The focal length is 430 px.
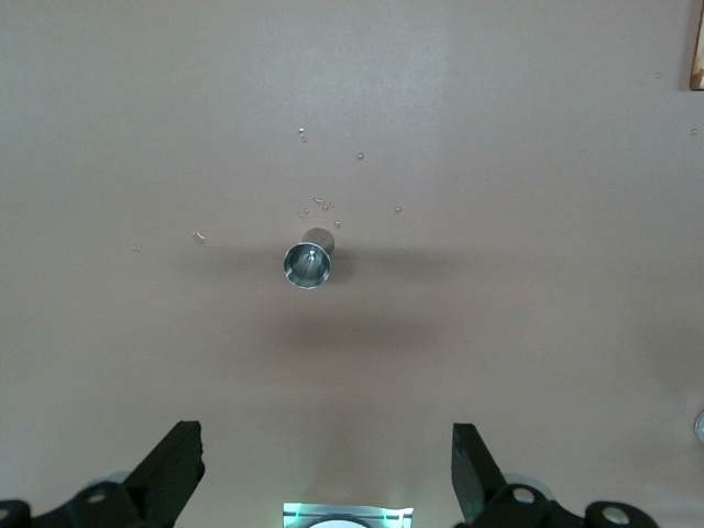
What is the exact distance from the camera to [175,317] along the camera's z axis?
0.566 metres

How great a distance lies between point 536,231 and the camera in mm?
530

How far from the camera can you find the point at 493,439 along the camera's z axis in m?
0.607

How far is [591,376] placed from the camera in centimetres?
58.0

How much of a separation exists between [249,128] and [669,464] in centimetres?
74.5

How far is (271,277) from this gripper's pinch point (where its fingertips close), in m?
0.401

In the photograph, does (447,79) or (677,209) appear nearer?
(447,79)

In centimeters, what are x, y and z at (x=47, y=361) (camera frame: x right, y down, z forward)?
(-42.8, 12.9, 58.6)

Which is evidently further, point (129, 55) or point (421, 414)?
point (421, 414)

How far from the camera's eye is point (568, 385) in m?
0.584

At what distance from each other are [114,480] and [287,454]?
268mm

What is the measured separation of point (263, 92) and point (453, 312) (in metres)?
0.359

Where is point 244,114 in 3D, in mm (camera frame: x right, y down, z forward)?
(-131, -181, 499)

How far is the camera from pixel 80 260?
0.547 metres

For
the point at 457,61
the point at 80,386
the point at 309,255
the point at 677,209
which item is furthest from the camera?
the point at 80,386

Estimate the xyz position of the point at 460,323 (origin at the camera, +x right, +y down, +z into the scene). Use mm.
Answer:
(138, 73, 563)

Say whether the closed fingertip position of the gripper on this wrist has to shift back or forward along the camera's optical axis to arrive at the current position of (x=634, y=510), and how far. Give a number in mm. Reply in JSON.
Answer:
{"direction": "back", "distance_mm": 64}

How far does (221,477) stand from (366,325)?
327 mm

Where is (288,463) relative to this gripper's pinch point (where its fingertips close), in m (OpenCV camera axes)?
(-0.089, 0.224, 0.458)

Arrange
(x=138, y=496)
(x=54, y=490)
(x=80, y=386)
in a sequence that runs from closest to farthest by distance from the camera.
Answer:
(x=138, y=496), (x=80, y=386), (x=54, y=490)

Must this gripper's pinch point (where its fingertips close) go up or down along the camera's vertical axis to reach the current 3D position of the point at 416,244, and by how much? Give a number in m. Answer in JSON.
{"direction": "up", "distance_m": 0.092}

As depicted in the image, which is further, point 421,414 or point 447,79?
point 421,414

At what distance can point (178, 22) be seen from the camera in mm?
474

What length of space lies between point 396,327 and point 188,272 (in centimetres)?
28.0

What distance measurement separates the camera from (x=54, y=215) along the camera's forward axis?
0.532 m

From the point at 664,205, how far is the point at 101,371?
2.528 feet

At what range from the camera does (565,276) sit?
0.545m
